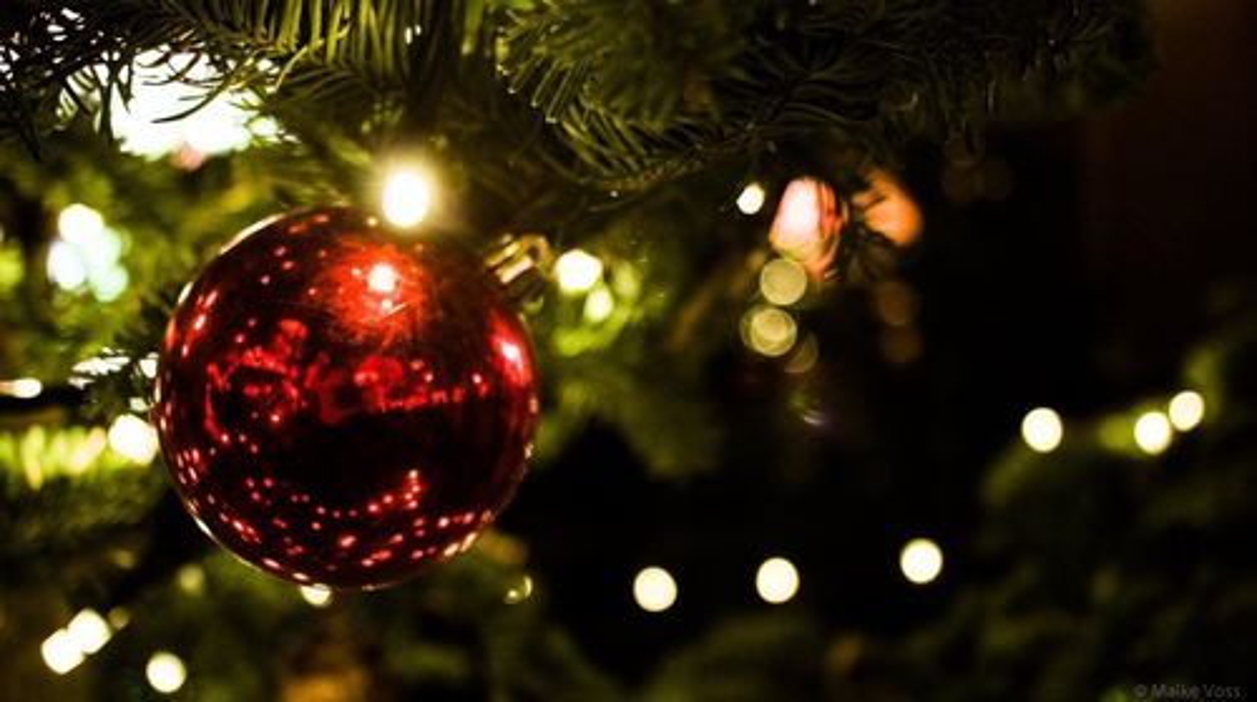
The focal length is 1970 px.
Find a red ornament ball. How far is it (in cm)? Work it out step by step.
Position in the image: (345, 401)
Opposite edges: (164, 345), (526, 456)
Size in pixels = sqrt((526 - 164)**2 + (456 - 345)**2) = 379 px
Real size ~ 7.0 cm
Distance = focal length * real size / size in pixels = 1970 * 7.0 / 379 = 36.4 cm
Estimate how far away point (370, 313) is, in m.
0.361
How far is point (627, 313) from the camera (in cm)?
53.2
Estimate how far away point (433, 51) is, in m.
0.388
